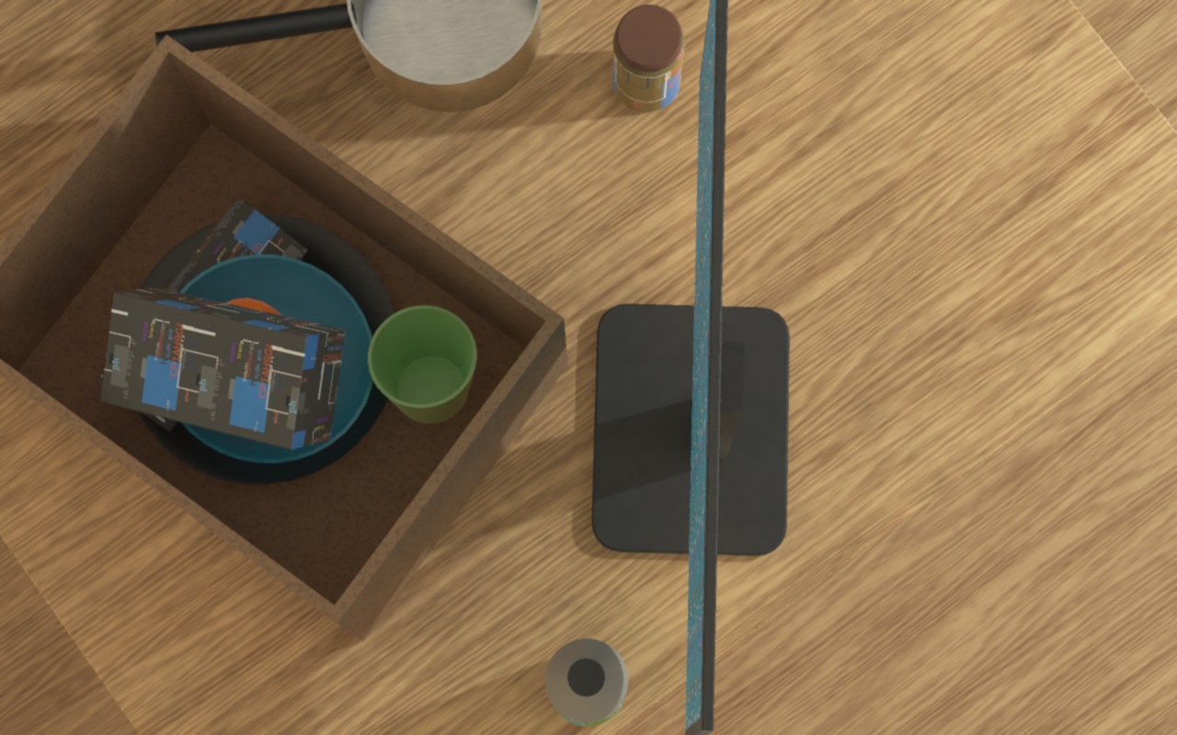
Input: depth of the jar at x=647, y=58
Round it. Tell me briefly.
Output: Maybe 210 centimetres.
Input: So how far away from us is the spot at x=352, y=340 in this picture? Round it. Tell me briefly.
Output: Depth: 210 centimetres.
Input: If I'm looking through this camera, how far away is the bottle at x=587, y=682? Round it. Tell me briefly.
Output: Roughly 197 centimetres from the viewpoint.
Input: In this picture, how far from the camera is the spot at x=516, y=118? Round it. Answer in a sentence.
Output: It's 223 centimetres away.
Input: How far is the spot at x=149, y=577 from where the picture was taken? Round it. Answer in a sentence.
Output: It's 216 centimetres away.
Input: Check whether the distance from the camera to the monitor at x=662, y=412 is below 97 centimetres. Write 1 for yes and 0 for no.
Output: 0
Input: Estimate depth: the spot at x=10, y=332. Round it. Answer in a sentence.
Output: The spot at x=10, y=332 sits about 210 centimetres away.
Input: Could you estimate how far the spot at x=634, y=730 is from the camera? Round it. Tell me briefly.
Output: Around 281 centimetres.
